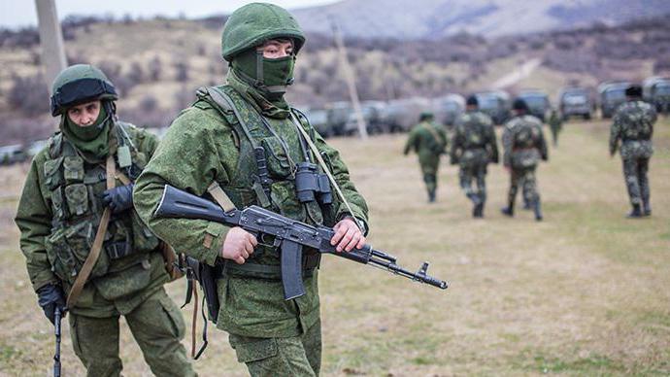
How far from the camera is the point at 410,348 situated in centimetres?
502

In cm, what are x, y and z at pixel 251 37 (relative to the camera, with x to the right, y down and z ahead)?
(-34, -61, 268)

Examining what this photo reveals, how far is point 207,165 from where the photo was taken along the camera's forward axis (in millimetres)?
2641

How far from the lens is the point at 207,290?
280 cm

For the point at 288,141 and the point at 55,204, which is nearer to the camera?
the point at 288,141

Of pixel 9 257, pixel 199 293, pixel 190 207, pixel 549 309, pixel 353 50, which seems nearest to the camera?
pixel 190 207

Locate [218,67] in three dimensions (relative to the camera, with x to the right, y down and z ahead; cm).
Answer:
(-881, -918, 4991)

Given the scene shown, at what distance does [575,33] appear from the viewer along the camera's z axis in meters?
61.6

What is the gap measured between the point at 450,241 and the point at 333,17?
24064mm

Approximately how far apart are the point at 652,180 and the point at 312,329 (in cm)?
1266

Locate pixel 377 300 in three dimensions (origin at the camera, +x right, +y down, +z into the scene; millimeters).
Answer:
(406, 1077, 6312)

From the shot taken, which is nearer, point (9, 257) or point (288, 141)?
point (288, 141)

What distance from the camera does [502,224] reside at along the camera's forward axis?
10008 millimetres

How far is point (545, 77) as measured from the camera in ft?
166

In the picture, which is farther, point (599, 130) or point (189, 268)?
point (599, 130)

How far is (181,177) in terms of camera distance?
2.58 metres

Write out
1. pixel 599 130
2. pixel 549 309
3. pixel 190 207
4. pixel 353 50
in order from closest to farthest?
pixel 190 207
pixel 549 309
pixel 599 130
pixel 353 50

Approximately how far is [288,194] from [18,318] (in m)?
4.38

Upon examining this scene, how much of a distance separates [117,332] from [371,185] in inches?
509

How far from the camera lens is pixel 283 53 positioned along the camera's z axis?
278cm

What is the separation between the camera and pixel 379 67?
54406 mm

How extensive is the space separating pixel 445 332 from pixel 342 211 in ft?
9.19

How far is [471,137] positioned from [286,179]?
313 inches
